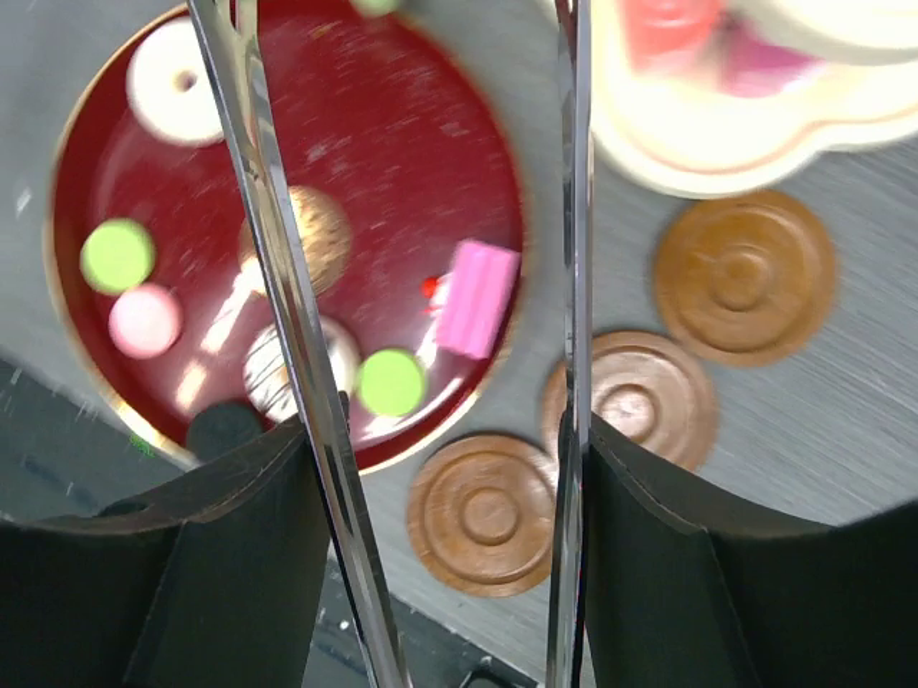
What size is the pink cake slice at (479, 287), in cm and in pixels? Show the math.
True size: about 6.6 cm
Edges: (462, 354), (490, 245)
Size in the image = sqrt((490 - 462)^2 + (354 - 245)^2) = 113 px
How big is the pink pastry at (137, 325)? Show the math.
True size: about 5.0 cm
Edges: (112, 338), (179, 305)
Size in the image = sqrt((179 - 112)^2 + (338 - 305)^2) = 75 px
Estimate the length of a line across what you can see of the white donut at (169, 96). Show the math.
True size: about 6.6 cm
Edges: (152, 33), (184, 145)
Size in the image = sqrt((184 - 152)^2 + (145 - 33)^2) = 116 px
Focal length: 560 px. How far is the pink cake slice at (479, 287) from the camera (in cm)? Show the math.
Distance = focal length * true size / size in the image = 560 * 6.6 / 113 = 32.7 cm
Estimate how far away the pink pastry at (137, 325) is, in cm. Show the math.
Distance = focal length * true size / size in the image = 560 * 5.0 / 75 = 37.3 cm
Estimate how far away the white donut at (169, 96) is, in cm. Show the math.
Distance = focal length * true size / size in the image = 560 * 6.6 / 116 = 31.9 cm
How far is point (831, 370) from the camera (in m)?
0.35
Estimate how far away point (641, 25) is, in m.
0.30
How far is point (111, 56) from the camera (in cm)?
33.3
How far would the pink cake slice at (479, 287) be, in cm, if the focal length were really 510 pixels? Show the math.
Distance = focal length * true size / size in the image = 510 * 6.6 / 113 = 29.8 cm
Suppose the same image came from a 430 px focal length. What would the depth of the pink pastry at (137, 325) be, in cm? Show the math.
Distance = focal length * true size / size in the image = 430 * 5.0 / 75 = 28.7 cm
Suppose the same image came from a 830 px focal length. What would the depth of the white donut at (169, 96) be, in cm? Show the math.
Distance = focal length * true size / size in the image = 830 * 6.6 / 116 = 47.2 cm
